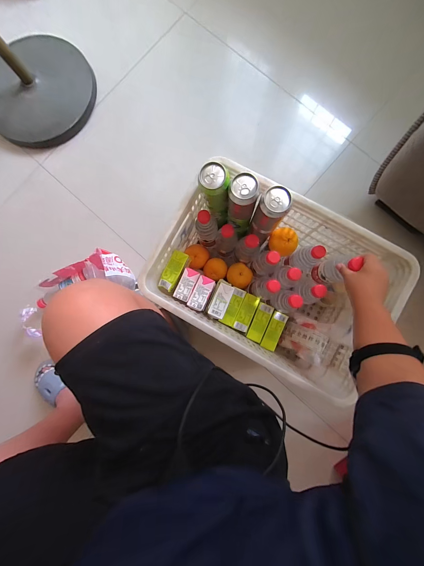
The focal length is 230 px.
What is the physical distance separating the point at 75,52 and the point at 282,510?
4.120 ft

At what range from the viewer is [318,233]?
1.936ft

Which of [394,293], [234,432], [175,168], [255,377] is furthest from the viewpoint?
[175,168]

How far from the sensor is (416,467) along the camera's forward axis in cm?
19.6

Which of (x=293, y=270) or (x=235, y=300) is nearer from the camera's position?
(x=293, y=270)

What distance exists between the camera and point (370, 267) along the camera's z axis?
1.498 ft

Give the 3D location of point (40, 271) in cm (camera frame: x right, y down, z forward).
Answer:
(-80.6, -5.3, 106.8)

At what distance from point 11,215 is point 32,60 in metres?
0.54

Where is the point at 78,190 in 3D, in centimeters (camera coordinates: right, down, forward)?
(-47.5, -32.7, 81.0)

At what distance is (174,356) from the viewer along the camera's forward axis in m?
0.34

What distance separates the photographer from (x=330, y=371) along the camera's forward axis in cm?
56.2

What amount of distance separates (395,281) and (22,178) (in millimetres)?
1232

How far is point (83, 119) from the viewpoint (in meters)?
0.82

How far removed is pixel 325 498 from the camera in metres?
0.21

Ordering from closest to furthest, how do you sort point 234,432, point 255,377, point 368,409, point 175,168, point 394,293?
point 368,409
point 234,432
point 394,293
point 255,377
point 175,168

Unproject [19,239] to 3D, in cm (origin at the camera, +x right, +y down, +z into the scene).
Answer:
(-82.7, -18.5, 97.8)

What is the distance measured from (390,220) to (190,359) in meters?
0.88

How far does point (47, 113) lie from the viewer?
2.617ft

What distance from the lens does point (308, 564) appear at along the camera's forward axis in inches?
6.31

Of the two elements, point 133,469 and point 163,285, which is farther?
point 163,285

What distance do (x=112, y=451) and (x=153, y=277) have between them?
0.33m

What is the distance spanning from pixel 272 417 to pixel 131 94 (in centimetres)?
104.1

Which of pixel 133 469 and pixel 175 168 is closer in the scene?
pixel 133 469
